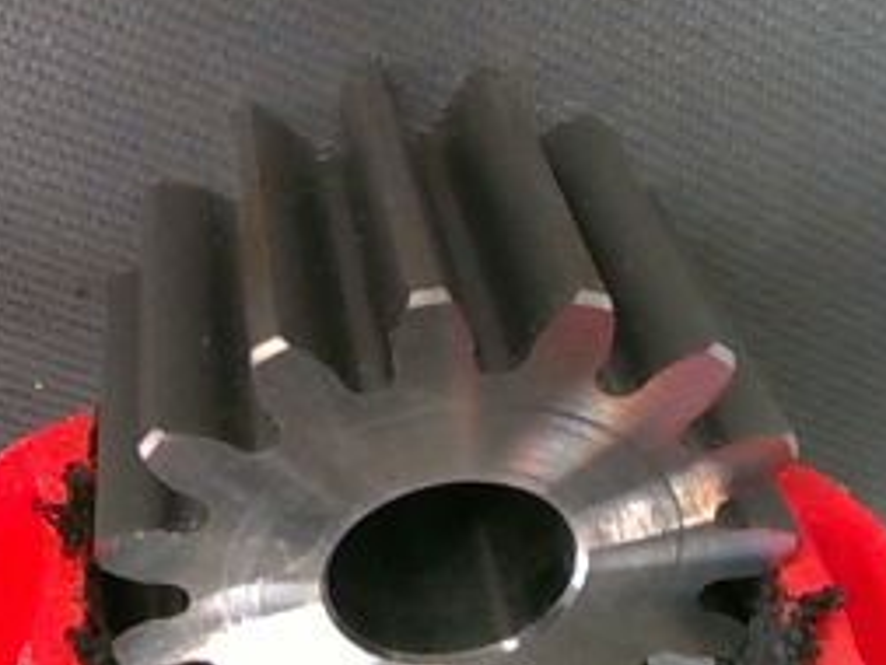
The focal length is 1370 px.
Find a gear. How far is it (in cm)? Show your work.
Location: (439, 442)
Edges: (99, 434), (786, 434)
Size in the image = 786 - 99 = 687 px
Physical size: about 3.9 cm
Depth = focal length * physical size / size in the image = 1370 * 3.9 / 687 = 7.8 cm
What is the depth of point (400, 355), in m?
0.070
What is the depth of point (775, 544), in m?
0.080
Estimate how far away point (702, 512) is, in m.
0.078
